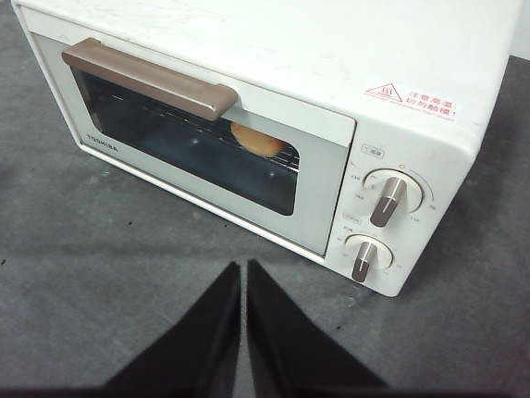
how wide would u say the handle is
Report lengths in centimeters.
I'd put it at 2.3 centimetres.
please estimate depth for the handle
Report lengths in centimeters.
The handle sits about 26.1 centimetres away.
